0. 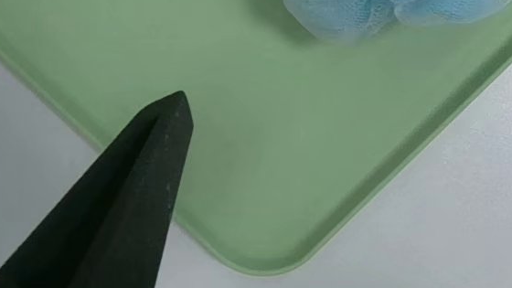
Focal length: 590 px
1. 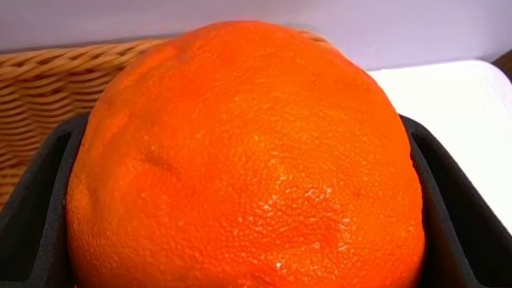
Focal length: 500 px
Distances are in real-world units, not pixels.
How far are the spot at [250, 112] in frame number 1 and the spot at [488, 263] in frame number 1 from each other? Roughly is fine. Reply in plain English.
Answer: Looks like 0.05m.
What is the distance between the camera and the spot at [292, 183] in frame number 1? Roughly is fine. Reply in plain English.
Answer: The depth is 0.08m.
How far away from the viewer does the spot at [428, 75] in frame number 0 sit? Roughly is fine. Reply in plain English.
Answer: That's 0.30m.
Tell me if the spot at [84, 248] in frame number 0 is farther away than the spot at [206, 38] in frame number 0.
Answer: no
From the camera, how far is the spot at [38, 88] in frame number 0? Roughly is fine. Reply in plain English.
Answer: Its depth is about 0.32m.
